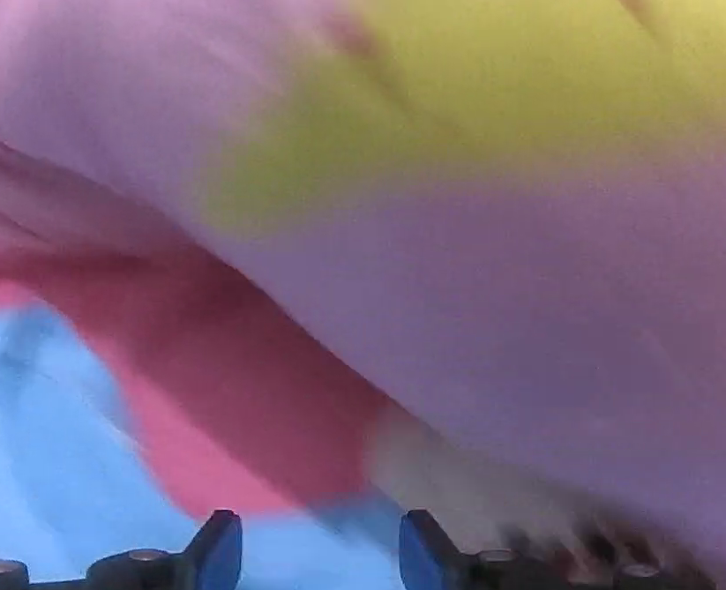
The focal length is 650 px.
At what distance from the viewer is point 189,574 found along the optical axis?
8.8 cm

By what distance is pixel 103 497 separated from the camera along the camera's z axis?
0.738ft

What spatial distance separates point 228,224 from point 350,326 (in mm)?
44

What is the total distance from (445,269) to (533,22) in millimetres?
59

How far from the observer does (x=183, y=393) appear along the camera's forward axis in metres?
0.27

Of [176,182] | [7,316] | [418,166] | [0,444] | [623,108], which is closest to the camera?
[623,108]

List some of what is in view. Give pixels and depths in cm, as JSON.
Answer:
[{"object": "quilt", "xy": [482, 181], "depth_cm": 12.6}]

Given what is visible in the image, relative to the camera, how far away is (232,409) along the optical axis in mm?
260

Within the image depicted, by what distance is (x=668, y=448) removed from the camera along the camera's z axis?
0.497 feet

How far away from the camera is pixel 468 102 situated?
0.12 metres

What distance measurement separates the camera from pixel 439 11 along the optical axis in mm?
114

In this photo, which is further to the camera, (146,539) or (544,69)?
(146,539)

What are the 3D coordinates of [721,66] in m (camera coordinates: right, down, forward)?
(0.061, -0.040, 0.095)

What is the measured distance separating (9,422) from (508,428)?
203 millimetres

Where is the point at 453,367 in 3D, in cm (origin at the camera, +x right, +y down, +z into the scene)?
(2.3, 1.8, 16.7)

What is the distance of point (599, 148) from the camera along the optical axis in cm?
11.0

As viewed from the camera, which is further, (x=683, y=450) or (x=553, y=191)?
(x=683, y=450)

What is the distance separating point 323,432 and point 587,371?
5.21 inches
